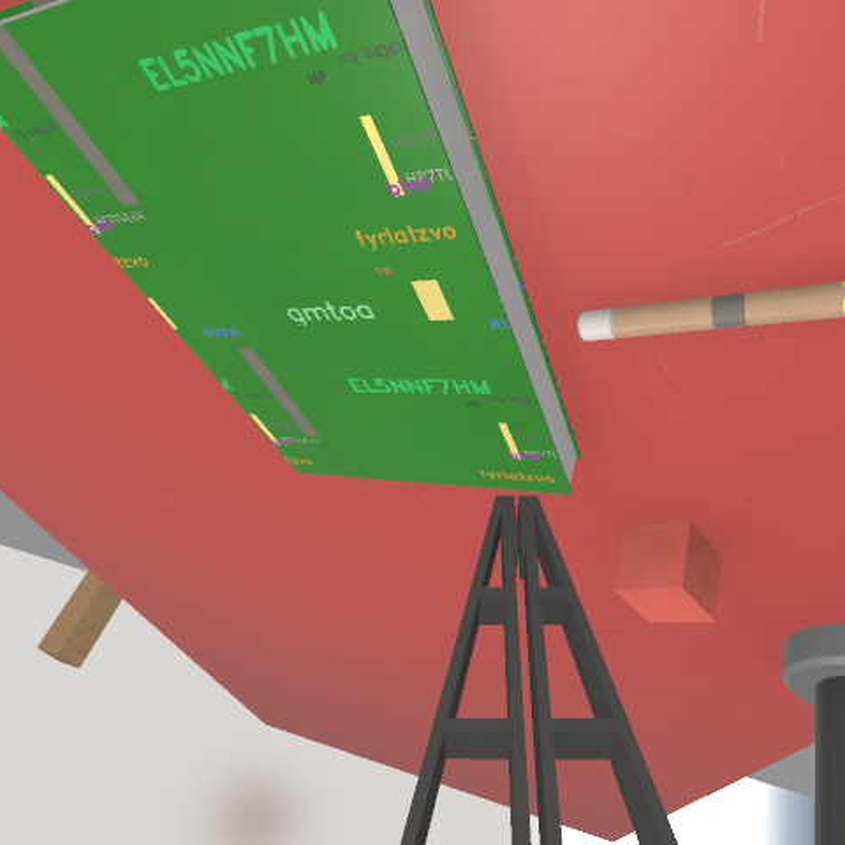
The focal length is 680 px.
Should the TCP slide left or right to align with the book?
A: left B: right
A
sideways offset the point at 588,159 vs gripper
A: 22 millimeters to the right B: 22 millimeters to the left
A
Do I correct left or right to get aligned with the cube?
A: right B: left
A
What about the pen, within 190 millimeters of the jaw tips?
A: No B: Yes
B
